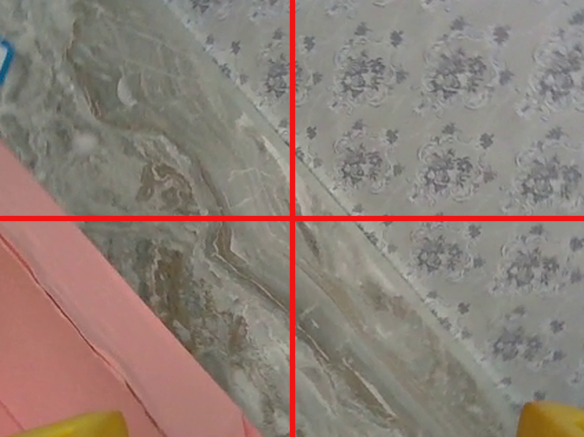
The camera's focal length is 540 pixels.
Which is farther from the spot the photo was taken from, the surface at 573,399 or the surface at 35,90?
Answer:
The surface at 573,399
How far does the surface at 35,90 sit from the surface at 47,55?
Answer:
4.1 cm
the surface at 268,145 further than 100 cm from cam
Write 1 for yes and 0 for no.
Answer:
0
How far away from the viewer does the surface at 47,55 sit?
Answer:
43.3 cm
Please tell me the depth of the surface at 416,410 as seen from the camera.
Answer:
44.4 cm
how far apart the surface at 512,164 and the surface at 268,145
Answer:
22.3 cm
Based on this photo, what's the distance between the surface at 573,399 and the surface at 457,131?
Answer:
28.4 cm
